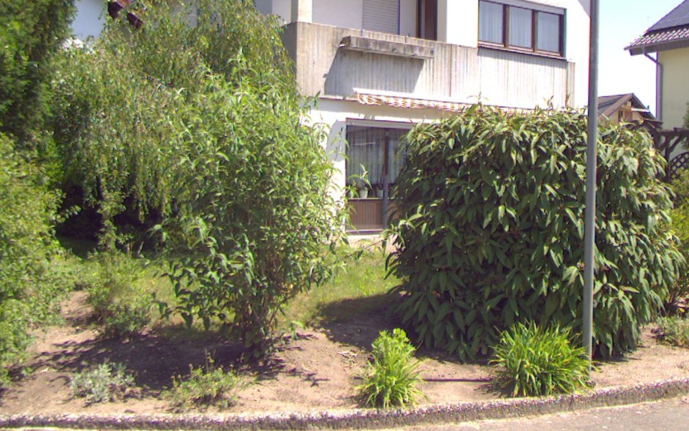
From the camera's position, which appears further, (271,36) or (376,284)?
(271,36)

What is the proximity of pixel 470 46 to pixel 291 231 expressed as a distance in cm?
1017

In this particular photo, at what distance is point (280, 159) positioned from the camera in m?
4.48

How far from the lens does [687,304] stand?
6912 mm

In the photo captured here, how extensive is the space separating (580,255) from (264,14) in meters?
7.18

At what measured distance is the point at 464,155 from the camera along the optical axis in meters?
5.41

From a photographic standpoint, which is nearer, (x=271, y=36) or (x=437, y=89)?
(x=271, y=36)

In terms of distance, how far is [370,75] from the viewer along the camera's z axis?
1235cm

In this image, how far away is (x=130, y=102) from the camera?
371 inches

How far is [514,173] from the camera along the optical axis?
5144mm

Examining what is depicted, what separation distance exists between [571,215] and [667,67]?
1001 inches

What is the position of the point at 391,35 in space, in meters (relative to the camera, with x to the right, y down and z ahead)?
(0.90, -3.26, 12.56)

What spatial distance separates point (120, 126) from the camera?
29.9 feet

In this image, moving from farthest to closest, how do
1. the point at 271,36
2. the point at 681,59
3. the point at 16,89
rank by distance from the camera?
the point at 681,59
the point at 271,36
the point at 16,89

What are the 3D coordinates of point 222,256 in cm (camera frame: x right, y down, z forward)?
(-77, 24, 426)

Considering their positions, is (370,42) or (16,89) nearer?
(16,89)

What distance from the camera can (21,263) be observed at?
13.8 ft

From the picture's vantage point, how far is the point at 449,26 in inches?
527

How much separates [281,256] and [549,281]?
6.53 feet

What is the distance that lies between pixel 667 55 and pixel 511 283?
84.3 feet

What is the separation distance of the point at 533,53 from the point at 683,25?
1458 centimetres

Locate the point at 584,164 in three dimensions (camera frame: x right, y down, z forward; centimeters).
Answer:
(157, -32, 444)

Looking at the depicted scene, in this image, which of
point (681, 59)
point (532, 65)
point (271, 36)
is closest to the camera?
point (271, 36)
